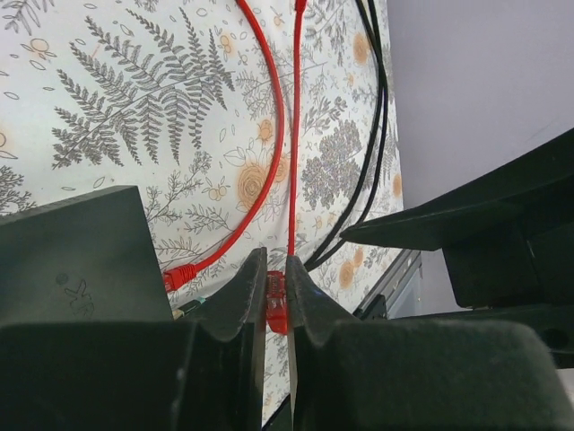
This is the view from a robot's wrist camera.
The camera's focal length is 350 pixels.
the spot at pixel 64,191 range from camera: 19.9 cm
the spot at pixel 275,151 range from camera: 33.9 cm
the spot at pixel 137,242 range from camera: 20.9 cm
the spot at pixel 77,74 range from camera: 20.0 cm
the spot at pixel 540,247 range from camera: 17.2 cm
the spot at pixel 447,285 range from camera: 71.8 cm
